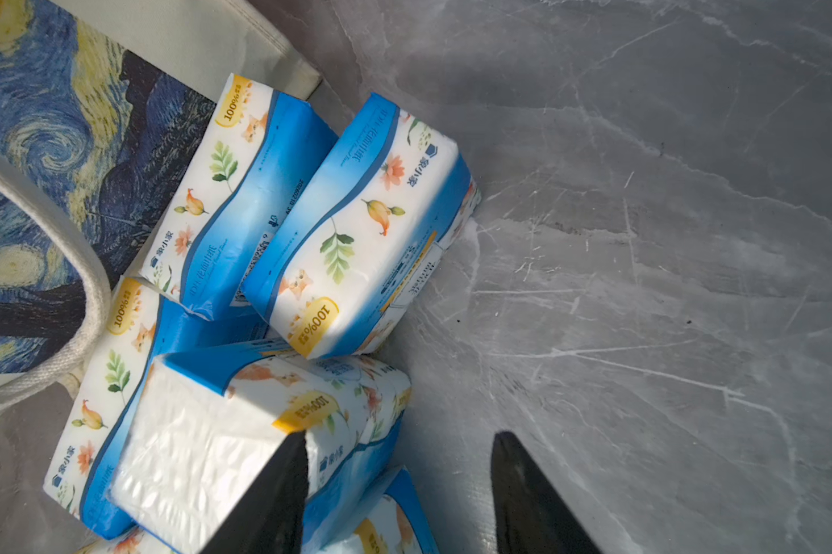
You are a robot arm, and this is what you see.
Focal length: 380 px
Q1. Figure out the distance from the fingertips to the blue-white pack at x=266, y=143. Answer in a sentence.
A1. The Euclidean distance from the gripper fingertips to the blue-white pack at x=266, y=143 is 18.4 cm.

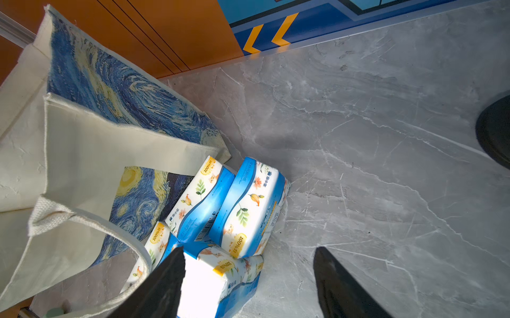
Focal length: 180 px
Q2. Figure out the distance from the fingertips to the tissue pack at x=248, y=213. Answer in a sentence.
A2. The Euclidean distance from the gripper fingertips to the tissue pack at x=248, y=213 is 16.8 cm.

